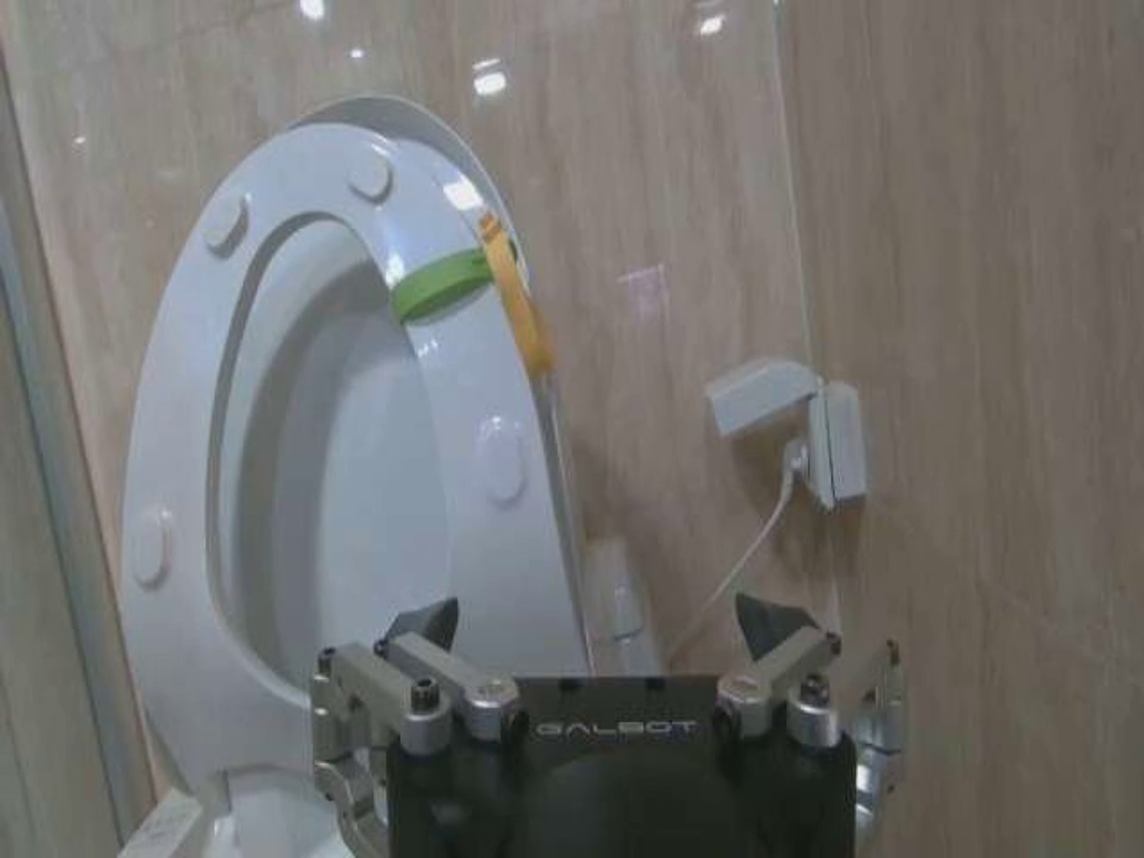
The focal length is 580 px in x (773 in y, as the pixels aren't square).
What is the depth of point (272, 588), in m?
0.520
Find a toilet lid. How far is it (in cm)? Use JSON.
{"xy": [340, 456], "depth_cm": 55.9}
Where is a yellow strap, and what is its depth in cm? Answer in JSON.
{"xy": [529, 331], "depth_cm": 44.2}
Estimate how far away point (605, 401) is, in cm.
82.2
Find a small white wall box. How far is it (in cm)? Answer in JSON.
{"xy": [769, 385], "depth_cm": 67.7}
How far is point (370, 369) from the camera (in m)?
0.558
